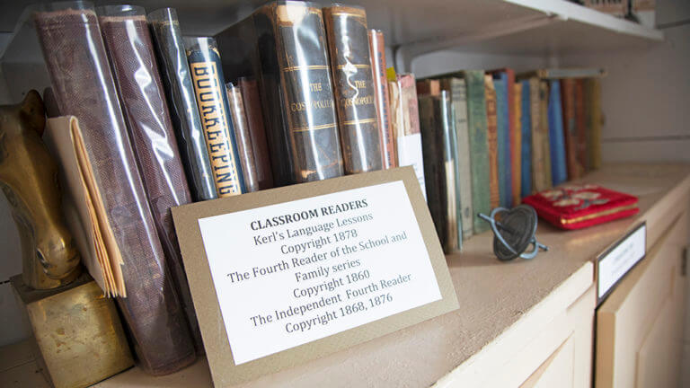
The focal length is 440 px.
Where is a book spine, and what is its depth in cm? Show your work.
Position in the image: (115, 184)
Endpoints: (64, 4), (174, 370)
Apparent span = sqrt((174 - 64)**2 + (370 - 4)**2) = 382 px
Real span ~ 24.8 cm
Distance from the camera = focal length * real span / apparent span = 440 * 24.8 / 382 = 28.6 cm
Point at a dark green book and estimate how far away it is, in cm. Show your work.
Position in the image: (477, 147)
Endpoints: (473, 70), (481, 232)
Apparent span = sqrt((481 - 473)**2 + (232 - 70)**2) = 162 px
Real span ~ 18.3 cm
Distance from the camera = focal length * real span / apparent span = 440 * 18.3 / 162 = 49.7 cm
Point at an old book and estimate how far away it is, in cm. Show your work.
Position in the image: (149, 135)
Endpoints: (119, 5), (200, 350)
Apparent span = sqrt((200 - 119)**2 + (350 - 5)**2) = 354 px
Real span ~ 23.7 cm
Distance from the camera = focal length * real span / apparent span = 440 * 23.7 / 354 = 29.5 cm
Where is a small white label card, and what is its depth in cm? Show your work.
Position in the image: (620, 260)
Endpoints: (597, 297), (646, 224)
Apparent span = sqrt((646 - 597)**2 + (297 - 224)**2) = 88 px
Real span ~ 9.1 cm
Distance from the camera = focal length * real span / apparent span = 440 * 9.1 / 88 = 45.5 cm
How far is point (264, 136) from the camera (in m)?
0.357
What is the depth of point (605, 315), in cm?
41.5
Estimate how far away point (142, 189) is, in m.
0.294
